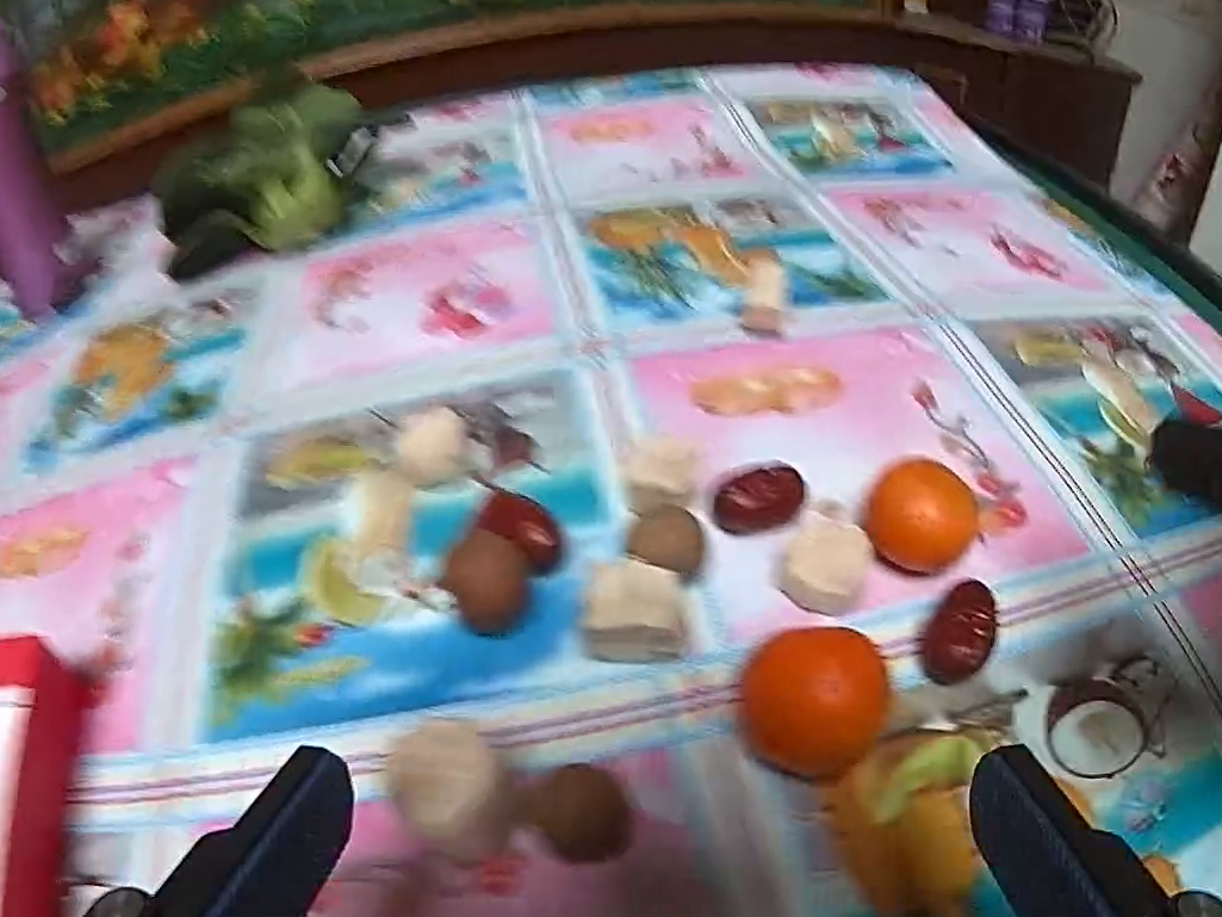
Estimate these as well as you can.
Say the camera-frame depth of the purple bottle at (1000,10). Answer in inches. Approximately 40.3 inches.
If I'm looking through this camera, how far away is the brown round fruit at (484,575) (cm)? Roughly 17.4 centimetres.
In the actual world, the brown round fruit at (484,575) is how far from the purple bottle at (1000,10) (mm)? Somewhere around 1520 millimetres.
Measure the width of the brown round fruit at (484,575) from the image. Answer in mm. My estimate is 24 millimetres.
